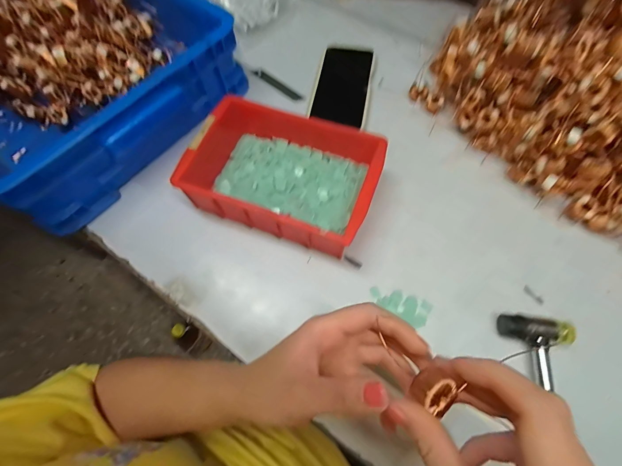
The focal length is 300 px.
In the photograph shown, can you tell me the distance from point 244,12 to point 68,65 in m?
0.254

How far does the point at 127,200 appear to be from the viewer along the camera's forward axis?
0.381m

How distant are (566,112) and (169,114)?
16.52 inches

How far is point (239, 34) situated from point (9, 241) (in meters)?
1.518

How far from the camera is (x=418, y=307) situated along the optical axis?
314mm

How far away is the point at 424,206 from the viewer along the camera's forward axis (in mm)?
364

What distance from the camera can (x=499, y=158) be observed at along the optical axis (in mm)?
374

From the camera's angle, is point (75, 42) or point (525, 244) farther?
point (75, 42)

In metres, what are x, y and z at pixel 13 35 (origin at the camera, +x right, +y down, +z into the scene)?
(-0.376, -0.250, 0.384)

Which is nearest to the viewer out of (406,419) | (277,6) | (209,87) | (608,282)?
(406,419)

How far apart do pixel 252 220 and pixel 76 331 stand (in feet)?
3.574

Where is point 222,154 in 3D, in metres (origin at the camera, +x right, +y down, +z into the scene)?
(-0.109, -0.097, 0.374)

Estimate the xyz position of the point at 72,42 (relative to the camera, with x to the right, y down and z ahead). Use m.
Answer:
(-0.309, -0.248, 0.394)

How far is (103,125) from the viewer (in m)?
0.308

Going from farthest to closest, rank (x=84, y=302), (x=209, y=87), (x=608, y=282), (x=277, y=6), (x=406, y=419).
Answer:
1. (x=84, y=302)
2. (x=277, y=6)
3. (x=209, y=87)
4. (x=608, y=282)
5. (x=406, y=419)

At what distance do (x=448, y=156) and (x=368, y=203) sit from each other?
166 mm

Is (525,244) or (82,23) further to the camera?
(82,23)

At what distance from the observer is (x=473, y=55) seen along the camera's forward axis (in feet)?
1.114

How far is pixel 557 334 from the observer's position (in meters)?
0.280

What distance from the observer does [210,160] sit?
0.354 meters

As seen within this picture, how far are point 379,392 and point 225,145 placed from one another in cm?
31.9

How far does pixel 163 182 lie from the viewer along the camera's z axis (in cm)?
39.2
